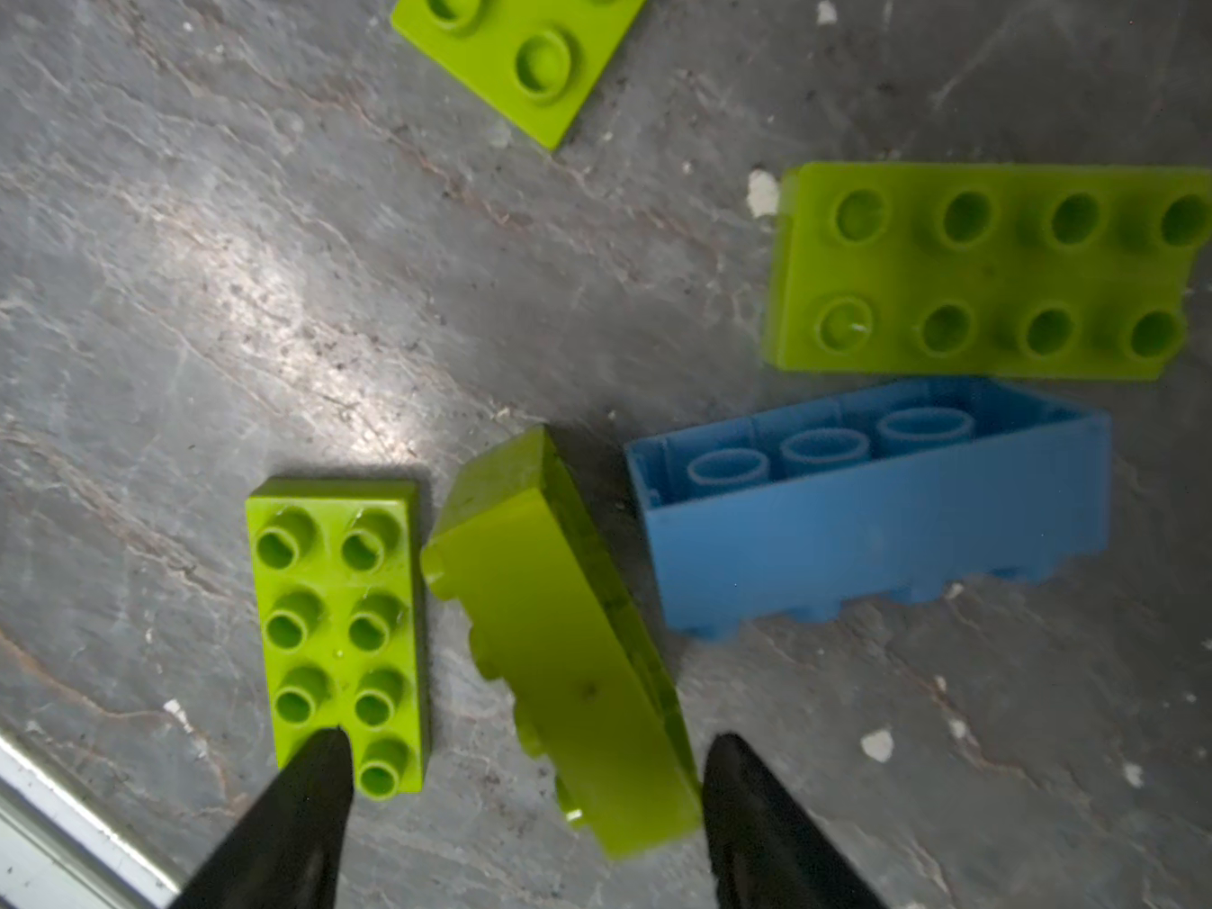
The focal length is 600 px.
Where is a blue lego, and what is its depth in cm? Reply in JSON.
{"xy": [886, 490], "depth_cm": 8.6}
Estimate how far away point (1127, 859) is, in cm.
13.7
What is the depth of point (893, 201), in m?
0.094
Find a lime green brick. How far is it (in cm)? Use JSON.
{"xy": [940, 269], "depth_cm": 9.6}
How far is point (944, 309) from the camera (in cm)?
9.8
